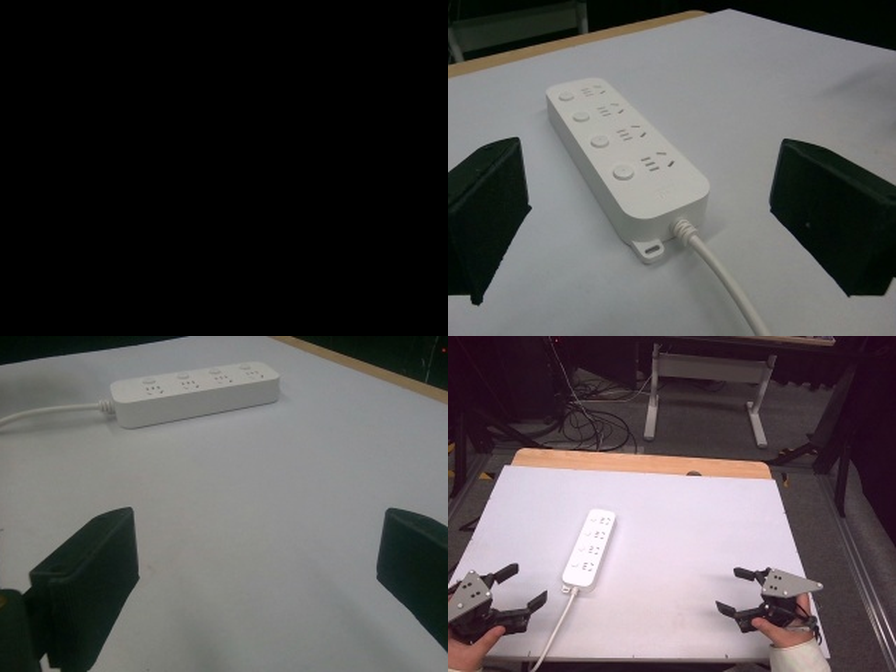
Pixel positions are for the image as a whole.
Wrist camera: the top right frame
What's the grasp width for the strip at (625, 153) (inches)? Number only. 3.0
